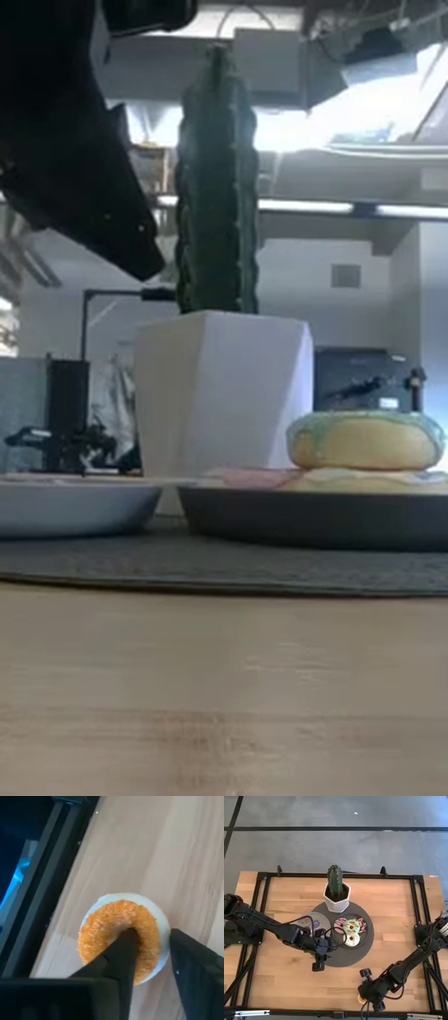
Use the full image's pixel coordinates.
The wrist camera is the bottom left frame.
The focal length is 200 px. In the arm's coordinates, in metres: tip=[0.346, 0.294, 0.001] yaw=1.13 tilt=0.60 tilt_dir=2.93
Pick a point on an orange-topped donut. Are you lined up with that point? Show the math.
Orange-topped donut: at (99, 928)
Spot straight below the gripper: (155, 942)
Gap right in the image ≈ -0.026 m
Gap up in the image ≈ 0.006 m
Image right, in the arm's axes = (cos(yaw), sin(yaw)) = (cos(1.13), sin(1.13)) = (0.427, 0.904)
Image up, in the arm's axes = (-sin(yaw), cos(yaw)) = (-0.904, 0.427)
Move = gap right × image right + gap up × image up = -0.026 × (0.427, 0.904) + 0.006 × (-0.904, 0.427) = (-0.017, -0.021) m
Goal = tip + move = (0.346, 0.294) + (-0.017, -0.021) = (0.329, 0.273) m
Length of the move = √((-0.017)² + (-0.021)²) = 0.027 m
Lined up (within 0.02 m)? 0.027 ≥ 0.02, so no
